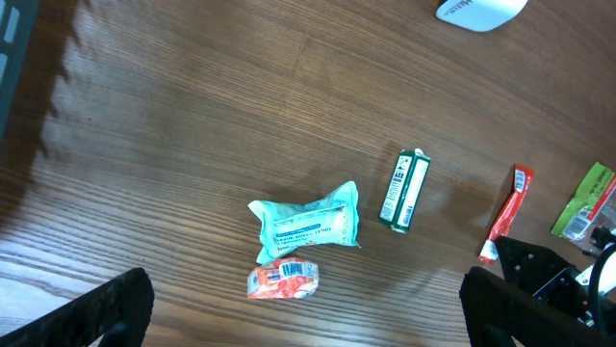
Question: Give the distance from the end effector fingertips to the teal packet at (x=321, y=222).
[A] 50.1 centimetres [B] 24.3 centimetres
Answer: [B]

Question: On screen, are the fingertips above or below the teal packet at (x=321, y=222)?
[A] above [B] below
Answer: [B]

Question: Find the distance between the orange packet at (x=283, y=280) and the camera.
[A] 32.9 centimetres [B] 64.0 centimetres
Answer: [A]

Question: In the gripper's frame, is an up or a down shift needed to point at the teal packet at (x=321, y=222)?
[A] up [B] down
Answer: [B]

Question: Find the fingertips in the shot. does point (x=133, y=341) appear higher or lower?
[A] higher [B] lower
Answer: [B]

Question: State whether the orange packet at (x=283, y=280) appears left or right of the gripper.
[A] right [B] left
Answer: [B]

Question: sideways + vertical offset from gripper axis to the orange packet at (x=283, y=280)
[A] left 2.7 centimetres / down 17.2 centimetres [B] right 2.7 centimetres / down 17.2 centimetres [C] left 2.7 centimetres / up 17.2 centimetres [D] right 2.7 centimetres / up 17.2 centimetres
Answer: [A]

